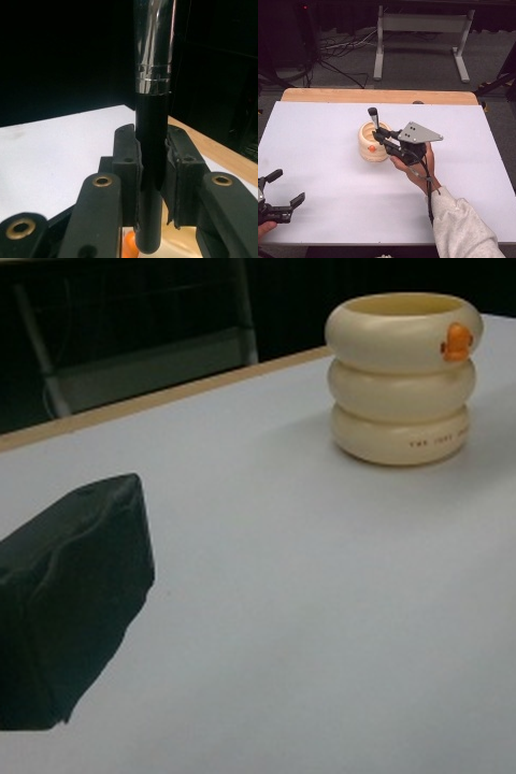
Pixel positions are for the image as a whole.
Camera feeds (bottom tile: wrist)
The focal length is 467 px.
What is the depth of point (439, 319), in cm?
27.5
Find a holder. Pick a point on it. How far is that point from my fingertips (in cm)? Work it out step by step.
Where the fingertips would meet: pixel (373, 542), depth: about 11.2 cm
Holder: pixel (403, 377), depth: about 29.1 cm
Forward = object depth - fingertip depth = 29.1 - 11.2 = 17.9 cm
Right of the fingertips: about 3.6 cm
Down from the fingertips: about -9.3 cm
Straight-line distance = sqrt(forward^2 + right^2 + down^2) = sqrt(17.9^2 + 3.6^2 + (-9.3)^2) = 20.5 cm
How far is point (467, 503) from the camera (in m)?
0.286
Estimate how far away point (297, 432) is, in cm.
38.4
